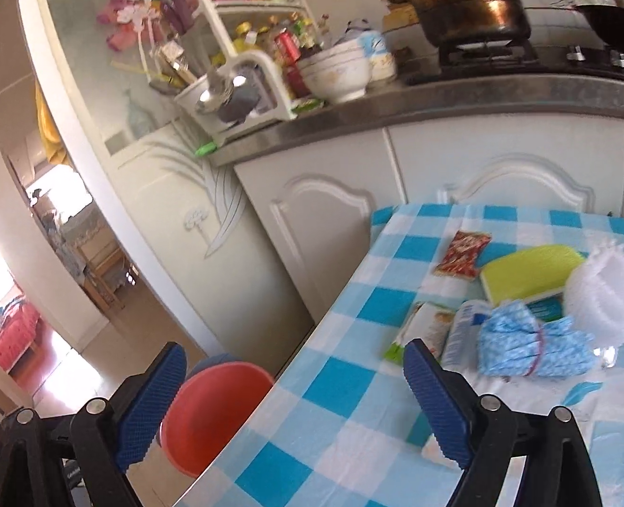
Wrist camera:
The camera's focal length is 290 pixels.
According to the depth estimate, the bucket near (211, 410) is 45 centimetres from the camera.
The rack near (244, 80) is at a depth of 49 centimetres.
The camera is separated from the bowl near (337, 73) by 41 centimetres.
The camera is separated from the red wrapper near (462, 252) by 32 centimetres.
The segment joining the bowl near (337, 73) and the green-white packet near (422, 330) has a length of 41 centimetres.
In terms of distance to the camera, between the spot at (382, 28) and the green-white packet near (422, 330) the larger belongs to the spot at (382, 28).
